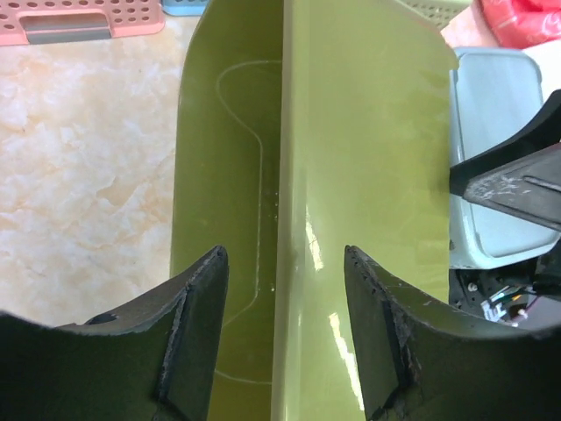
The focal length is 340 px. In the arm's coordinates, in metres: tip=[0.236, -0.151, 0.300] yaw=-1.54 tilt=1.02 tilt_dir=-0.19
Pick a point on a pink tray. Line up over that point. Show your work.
Pink tray: at (38, 21)
Going straight down, the gripper lands at: (284, 254)
Error right in the image ≈ -0.183 m
Error up in the image ≈ 0.228 m
Image right, in the arm's axes = (cos(yaw), sin(yaw)) = (cos(-1.54), sin(-1.54)) = (0.031, -1.000)
Image up, in the arm's axes = (-sin(yaw), cos(yaw)) = (1.000, 0.031)
Move = error right × image right + error up × image up = -0.183 × (0.031, -1.000) + 0.228 × (1.000, 0.031) = (0.222, 0.190) m
Target = tip + move = (0.236, -0.151) + (0.222, 0.190) = (0.458, 0.039) m
Distance to move = √(0.222² + 0.190²) = 0.292 m
Lined up before moving (within 0.02 m)? 0.292 ≥ 0.02, so no
